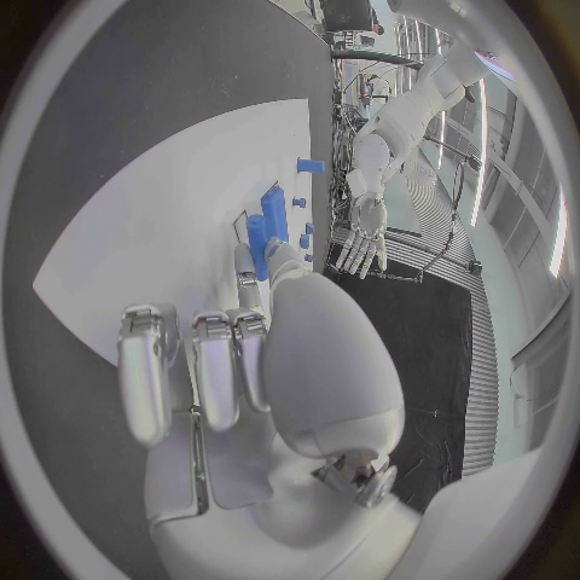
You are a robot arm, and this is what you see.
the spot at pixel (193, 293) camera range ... 116 millimetres
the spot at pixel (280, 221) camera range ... 164 millimetres
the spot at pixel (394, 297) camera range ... 1057 millimetres
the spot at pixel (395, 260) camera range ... 1074 millimetres
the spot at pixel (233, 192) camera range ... 134 millimetres
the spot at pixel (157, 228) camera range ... 79 millimetres
